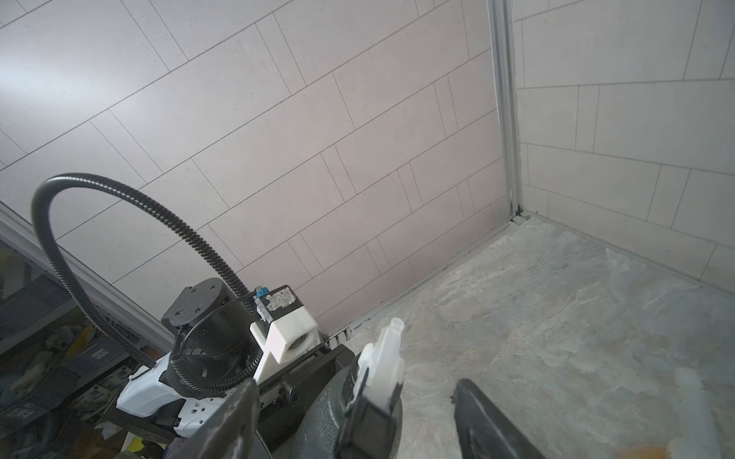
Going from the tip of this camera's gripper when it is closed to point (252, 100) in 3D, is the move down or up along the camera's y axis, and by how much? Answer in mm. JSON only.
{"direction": "up", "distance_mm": 316}

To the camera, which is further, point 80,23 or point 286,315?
point 80,23

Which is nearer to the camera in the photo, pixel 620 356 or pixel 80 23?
pixel 80 23

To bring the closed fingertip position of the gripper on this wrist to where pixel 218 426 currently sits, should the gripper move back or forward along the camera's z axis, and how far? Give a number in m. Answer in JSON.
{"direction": "back", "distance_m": 0.025}

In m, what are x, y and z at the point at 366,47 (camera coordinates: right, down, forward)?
(0.021, -0.377, 0.530)

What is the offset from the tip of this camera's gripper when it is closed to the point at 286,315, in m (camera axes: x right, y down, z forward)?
(-0.056, 0.002, 0.107)

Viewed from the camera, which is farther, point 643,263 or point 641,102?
point 643,263

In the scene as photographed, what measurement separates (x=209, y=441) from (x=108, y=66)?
613 millimetres

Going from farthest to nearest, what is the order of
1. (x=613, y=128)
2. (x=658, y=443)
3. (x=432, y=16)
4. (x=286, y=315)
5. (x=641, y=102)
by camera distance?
(x=432, y=16) > (x=613, y=128) > (x=641, y=102) > (x=658, y=443) > (x=286, y=315)

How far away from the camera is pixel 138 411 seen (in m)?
0.405

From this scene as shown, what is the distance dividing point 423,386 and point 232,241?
1.749 feet

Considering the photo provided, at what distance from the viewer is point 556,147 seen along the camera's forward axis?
0.605 metres

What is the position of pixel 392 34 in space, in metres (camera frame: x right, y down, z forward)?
(0.076, -0.405, 0.534)

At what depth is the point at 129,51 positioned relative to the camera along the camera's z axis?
1.407 ft

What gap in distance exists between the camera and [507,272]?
0.668 m

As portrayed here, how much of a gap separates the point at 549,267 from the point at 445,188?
0.314 metres

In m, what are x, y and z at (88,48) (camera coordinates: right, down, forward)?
(-0.428, -0.294, 0.412)

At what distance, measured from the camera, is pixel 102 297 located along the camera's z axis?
1.803ft

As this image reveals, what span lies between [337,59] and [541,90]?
453mm

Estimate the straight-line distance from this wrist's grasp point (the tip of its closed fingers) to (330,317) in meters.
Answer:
0.727

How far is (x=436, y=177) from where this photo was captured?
710mm

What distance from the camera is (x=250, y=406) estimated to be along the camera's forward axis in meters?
0.085

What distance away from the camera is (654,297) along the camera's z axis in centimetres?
49.3

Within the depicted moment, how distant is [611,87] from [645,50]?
0.206ft

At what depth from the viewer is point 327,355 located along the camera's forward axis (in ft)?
0.823

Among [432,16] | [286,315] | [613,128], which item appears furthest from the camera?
[432,16]

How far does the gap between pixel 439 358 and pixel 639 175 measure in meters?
0.512
